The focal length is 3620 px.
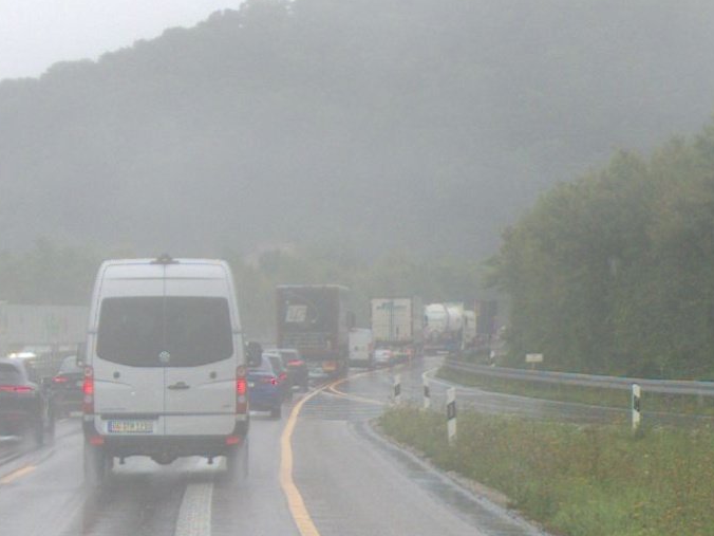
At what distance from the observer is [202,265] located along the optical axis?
1648 inches

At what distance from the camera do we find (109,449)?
41463 millimetres

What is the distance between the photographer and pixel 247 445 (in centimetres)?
4162

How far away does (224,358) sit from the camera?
41706 millimetres

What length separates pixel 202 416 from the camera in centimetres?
4163

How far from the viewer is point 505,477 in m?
44.7

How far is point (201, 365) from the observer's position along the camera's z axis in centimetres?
4167
